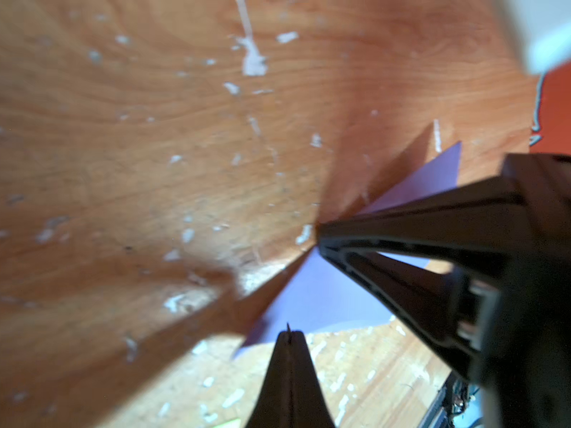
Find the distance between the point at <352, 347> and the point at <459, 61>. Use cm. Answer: 24.0 centimetres
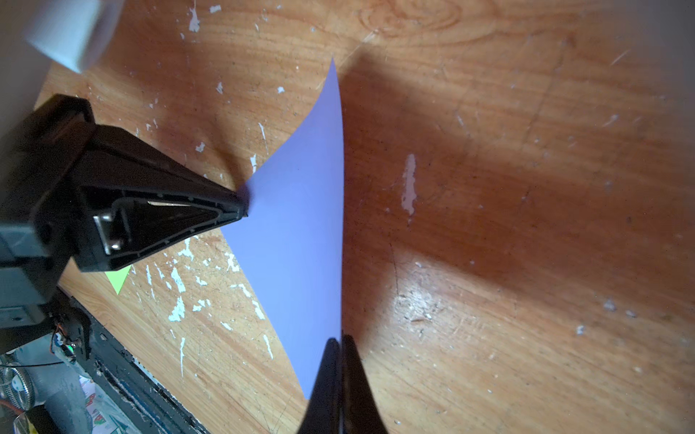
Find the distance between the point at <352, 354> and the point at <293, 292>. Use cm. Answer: 9.2 centimetres
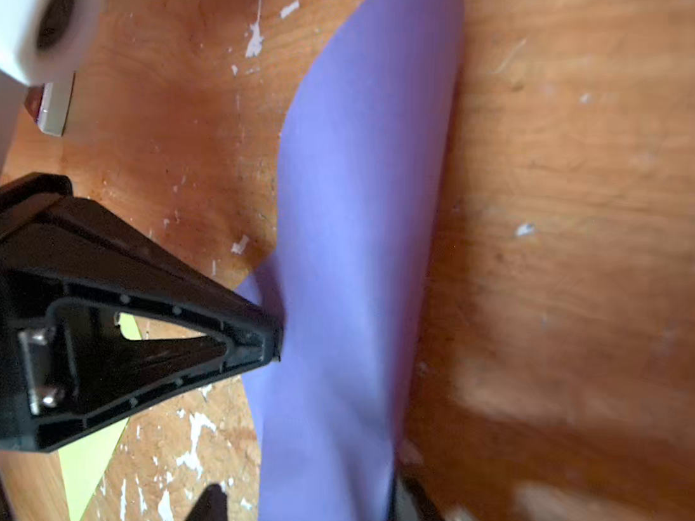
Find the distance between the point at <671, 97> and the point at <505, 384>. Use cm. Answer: 6.1 centimetres
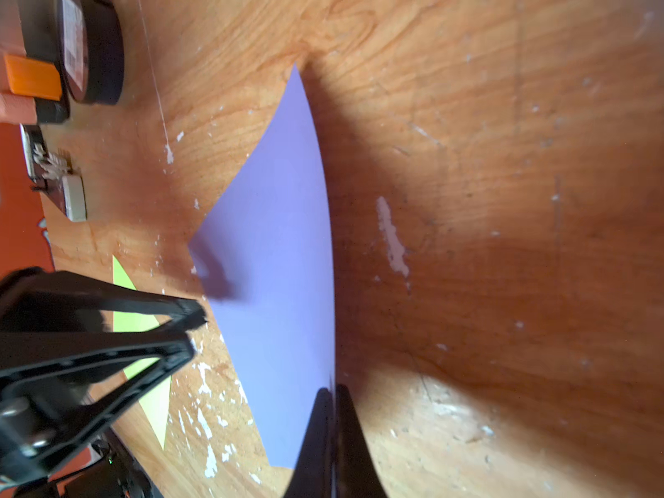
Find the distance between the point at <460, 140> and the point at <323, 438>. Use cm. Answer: 8.7 centimetres
